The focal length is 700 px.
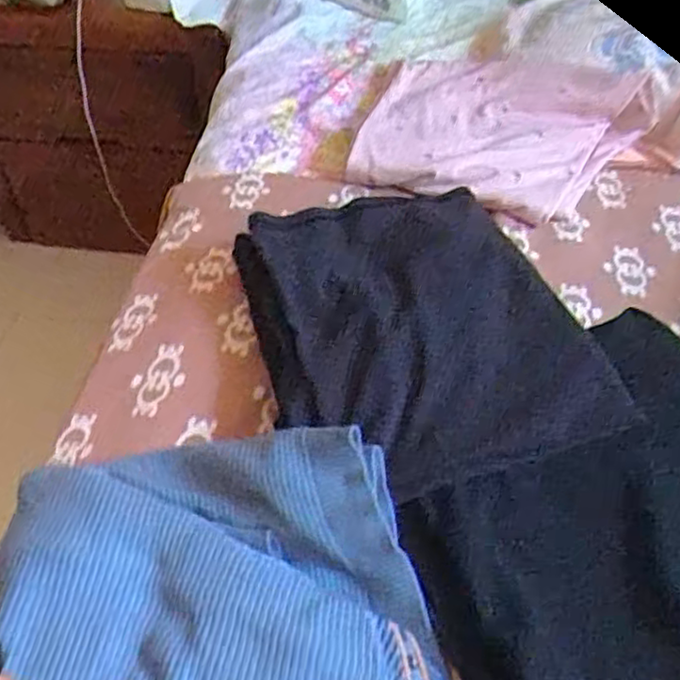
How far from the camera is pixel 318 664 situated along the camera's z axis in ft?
1.35

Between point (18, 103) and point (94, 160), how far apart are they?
162 millimetres

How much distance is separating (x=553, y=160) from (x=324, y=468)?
0.51m

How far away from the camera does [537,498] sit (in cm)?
46.1

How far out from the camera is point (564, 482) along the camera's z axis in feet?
1.53

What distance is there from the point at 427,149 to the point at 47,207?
0.99 metres

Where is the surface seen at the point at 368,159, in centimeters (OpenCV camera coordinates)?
(3.2, -20.4, 79.2)

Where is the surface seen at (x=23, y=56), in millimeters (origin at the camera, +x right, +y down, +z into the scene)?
(-552, -493, 1221)

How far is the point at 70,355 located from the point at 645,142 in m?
1.22

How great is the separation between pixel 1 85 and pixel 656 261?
3.824 ft

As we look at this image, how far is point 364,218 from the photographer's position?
663 mm

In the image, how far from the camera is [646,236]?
2.419ft

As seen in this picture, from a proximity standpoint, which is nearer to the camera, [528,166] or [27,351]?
[528,166]

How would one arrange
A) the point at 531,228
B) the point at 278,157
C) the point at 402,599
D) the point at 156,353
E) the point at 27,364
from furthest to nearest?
the point at 27,364
the point at 278,157
the point at 531,228
the point at 156,353
the point at 402,599

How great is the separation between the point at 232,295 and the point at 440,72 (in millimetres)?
445

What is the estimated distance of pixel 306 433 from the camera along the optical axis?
1.570ft

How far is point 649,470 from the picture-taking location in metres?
0.46

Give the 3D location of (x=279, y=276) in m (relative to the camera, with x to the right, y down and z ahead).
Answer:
(-0.055, -0.058, 0.640)

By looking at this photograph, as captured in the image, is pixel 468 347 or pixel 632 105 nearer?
pixel 468 347

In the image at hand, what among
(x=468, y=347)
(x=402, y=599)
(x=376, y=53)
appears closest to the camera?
(x=402, y=599)

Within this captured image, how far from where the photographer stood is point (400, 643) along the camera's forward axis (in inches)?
16.44

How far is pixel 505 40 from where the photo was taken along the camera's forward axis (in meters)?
0.97

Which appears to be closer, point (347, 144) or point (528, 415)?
point (528, 415)
